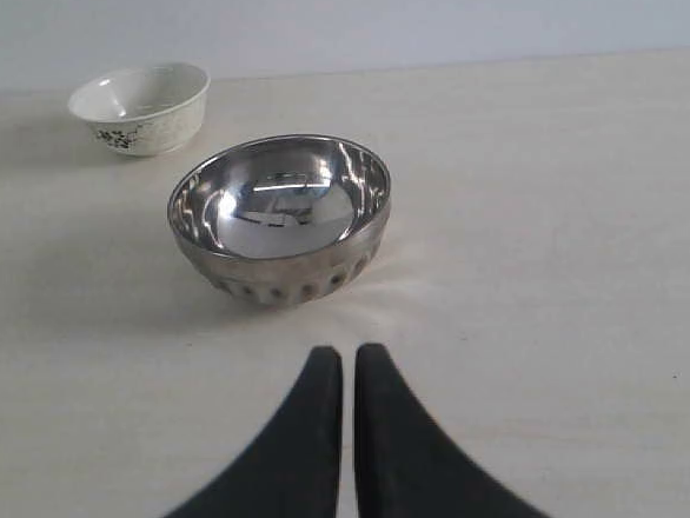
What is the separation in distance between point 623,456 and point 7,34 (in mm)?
703

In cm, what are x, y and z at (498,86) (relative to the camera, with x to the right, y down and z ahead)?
(15.8, -17.7, 58.9)

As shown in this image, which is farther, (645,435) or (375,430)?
(645,435)

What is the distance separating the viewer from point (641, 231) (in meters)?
0.396

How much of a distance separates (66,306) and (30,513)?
0.143 meters

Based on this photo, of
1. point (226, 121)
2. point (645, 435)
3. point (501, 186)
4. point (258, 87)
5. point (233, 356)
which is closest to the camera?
point (645, 435)

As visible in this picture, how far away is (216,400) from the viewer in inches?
12.61

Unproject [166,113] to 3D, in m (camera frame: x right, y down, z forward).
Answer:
(-0.149, -0.122, 0.483)

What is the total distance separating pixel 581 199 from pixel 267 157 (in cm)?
23.2

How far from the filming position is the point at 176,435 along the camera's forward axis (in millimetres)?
306

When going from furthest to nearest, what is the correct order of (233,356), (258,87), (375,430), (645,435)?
(258,87) → (233,356) → (645,435) → (375,430)

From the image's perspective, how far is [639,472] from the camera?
0.883 feet

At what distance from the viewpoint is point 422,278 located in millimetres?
379

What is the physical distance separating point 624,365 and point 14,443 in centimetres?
32.3

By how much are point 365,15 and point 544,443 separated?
1.588 ft

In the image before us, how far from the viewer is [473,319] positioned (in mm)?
348

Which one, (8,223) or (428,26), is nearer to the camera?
(8,223)

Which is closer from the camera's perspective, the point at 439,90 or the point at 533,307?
the point at 533,307

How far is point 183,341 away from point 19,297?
0.132 metres

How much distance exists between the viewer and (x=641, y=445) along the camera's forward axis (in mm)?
279

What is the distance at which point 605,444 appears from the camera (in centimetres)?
28.1

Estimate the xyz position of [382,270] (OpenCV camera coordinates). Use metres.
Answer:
(0.025, 0.007, 0.389)

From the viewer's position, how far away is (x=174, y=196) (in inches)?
13.77
